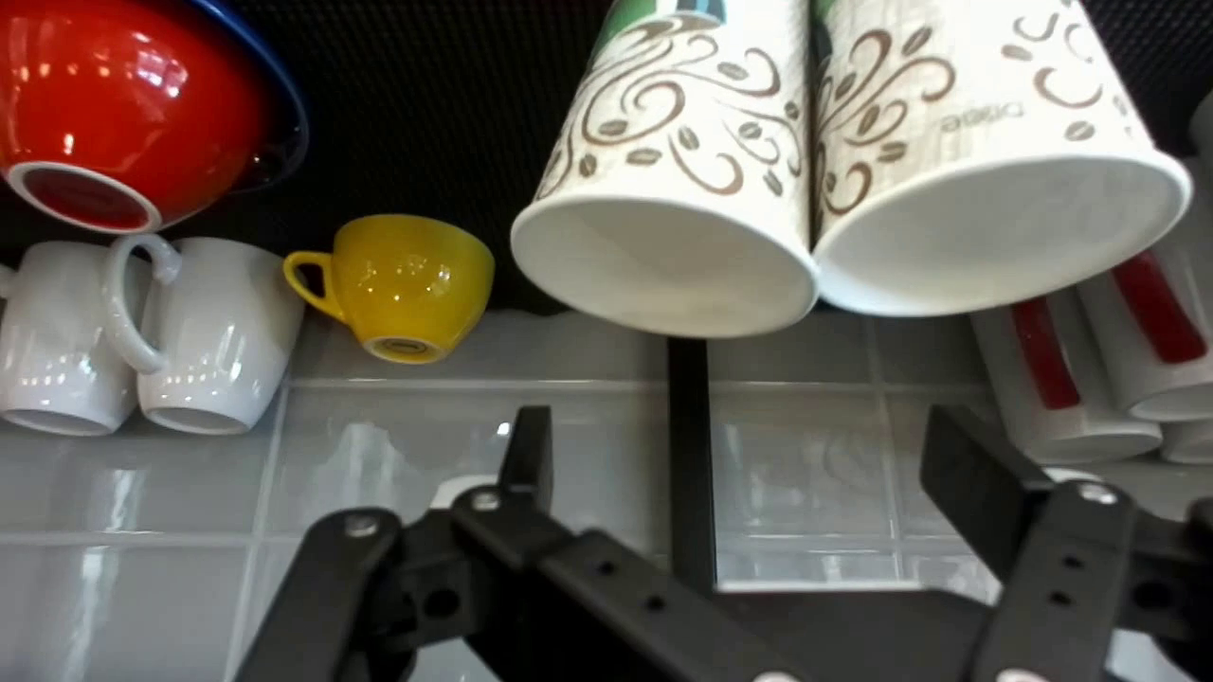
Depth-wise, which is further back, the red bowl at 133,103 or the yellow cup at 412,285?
The yellow cup is further away.
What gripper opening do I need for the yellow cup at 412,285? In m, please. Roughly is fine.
I'd say 0.09 m.
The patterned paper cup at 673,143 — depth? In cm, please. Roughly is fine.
17 cm or so.
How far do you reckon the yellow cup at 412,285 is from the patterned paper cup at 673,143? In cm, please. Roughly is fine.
Somewhere around 25 cm.
